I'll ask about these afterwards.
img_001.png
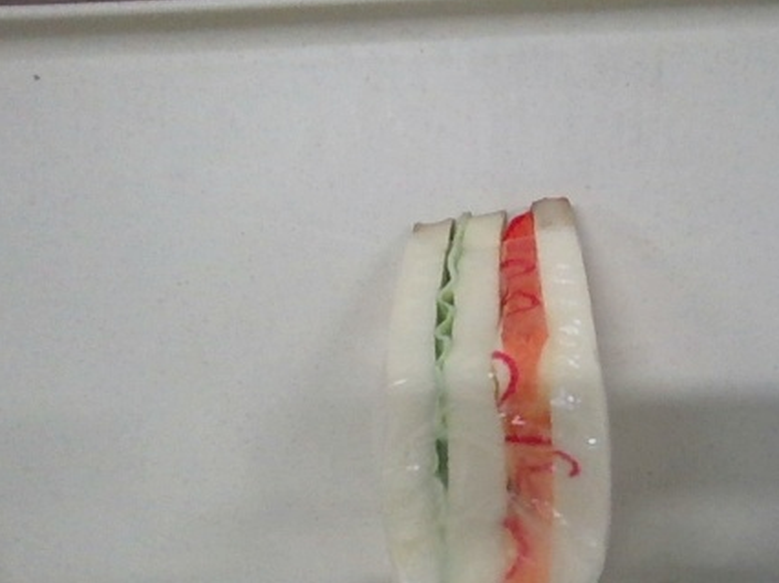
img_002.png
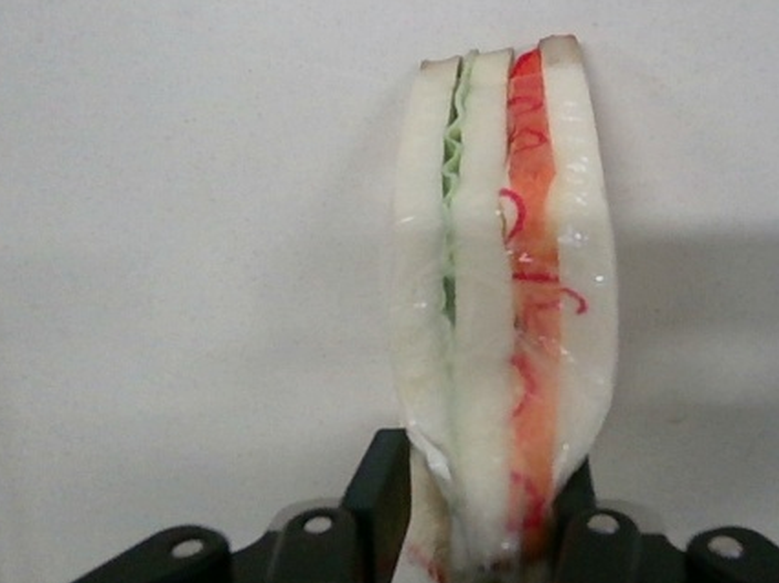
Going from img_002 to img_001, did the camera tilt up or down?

up

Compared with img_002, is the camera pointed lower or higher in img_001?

higher

